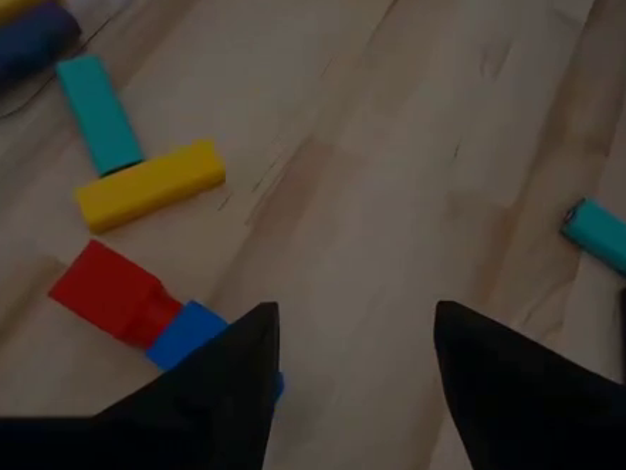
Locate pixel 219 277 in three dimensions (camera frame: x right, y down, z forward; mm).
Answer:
(-50, 23, 245)

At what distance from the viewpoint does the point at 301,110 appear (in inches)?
11.47

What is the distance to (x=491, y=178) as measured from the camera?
294 mm

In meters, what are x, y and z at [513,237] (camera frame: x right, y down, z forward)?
(0.123, 0.002, 0.281)

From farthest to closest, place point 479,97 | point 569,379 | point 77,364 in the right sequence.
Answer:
point 479,97 → point 77,364 → point 569,379

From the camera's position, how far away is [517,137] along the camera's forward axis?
31.0 cm

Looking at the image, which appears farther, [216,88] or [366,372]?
[216,88]

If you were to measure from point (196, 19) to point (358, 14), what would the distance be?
0.367ft

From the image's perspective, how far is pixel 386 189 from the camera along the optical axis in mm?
279

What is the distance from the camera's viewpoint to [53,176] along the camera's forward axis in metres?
0.252

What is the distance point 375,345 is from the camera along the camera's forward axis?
0.801 feet

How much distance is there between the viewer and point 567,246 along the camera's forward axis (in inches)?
11.19

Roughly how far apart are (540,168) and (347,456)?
0.719 feet

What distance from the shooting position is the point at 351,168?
0.281 m

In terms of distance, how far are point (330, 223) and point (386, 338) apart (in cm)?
7.2

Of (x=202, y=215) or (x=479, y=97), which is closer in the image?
(x=202, y=215)

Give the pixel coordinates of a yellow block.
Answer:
(149, 182)

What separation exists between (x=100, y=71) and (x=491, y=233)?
0.249 metres
